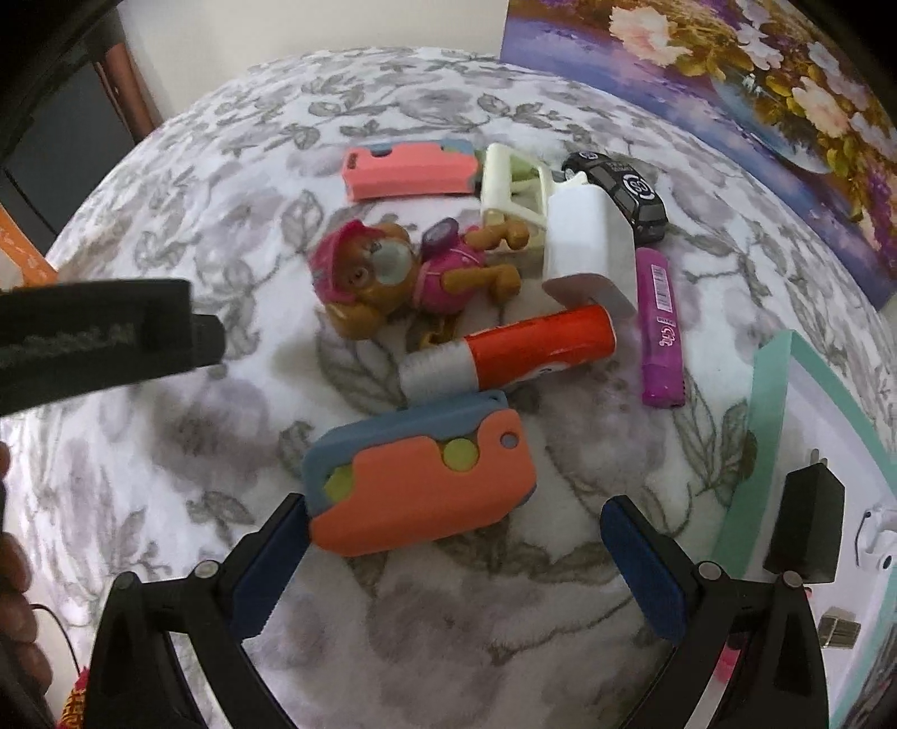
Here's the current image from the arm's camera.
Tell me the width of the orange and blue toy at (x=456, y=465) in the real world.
About 4.1 cm, judging by the image.
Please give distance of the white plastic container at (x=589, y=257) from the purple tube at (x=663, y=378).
approx 5.6 cm
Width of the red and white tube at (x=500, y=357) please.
That'd be about 1.8 cm.
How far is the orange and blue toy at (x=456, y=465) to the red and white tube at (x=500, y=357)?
About 3.6 cm, straight-line.
